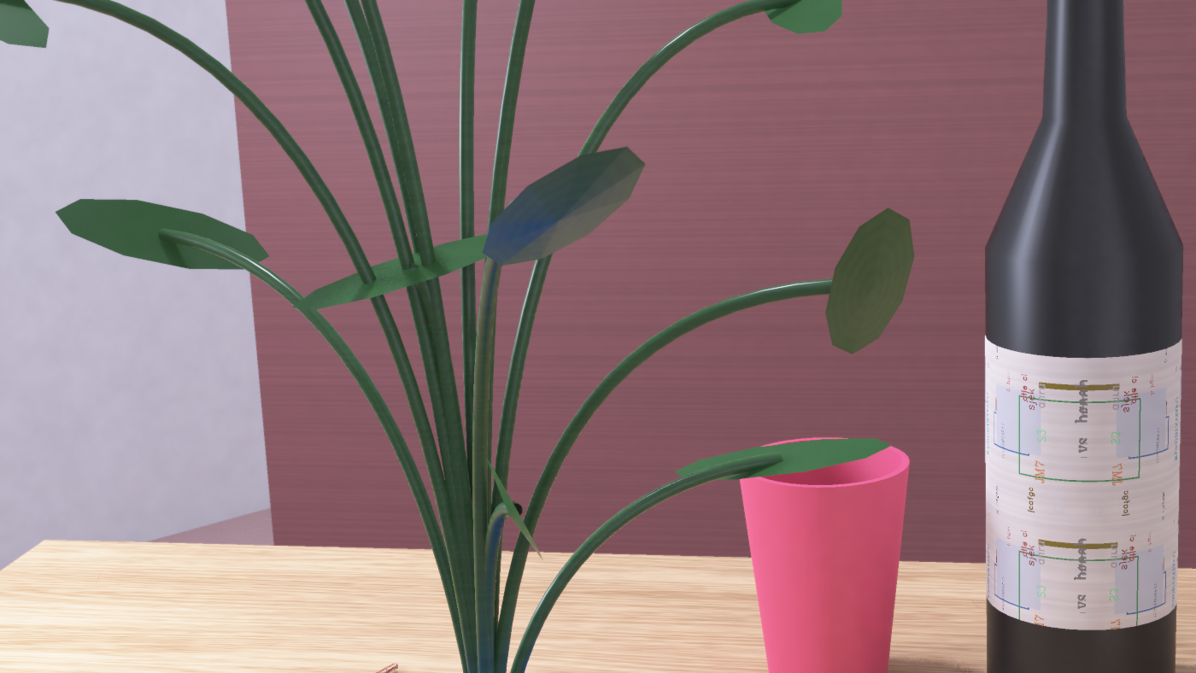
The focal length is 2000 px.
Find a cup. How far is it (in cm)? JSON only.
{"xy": [828, 562], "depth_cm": 80.5}
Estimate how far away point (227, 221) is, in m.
3.89
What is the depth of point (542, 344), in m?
1.36
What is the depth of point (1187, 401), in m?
1.28
